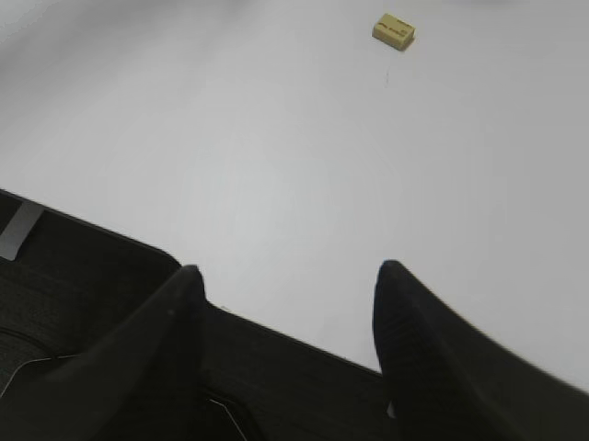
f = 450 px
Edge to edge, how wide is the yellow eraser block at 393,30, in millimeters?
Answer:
Maybe 24 millimeters.
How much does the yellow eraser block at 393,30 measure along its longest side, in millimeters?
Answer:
Roughly 35 millimeters.
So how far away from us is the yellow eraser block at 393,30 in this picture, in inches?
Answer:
Looks like 15.6 inches.
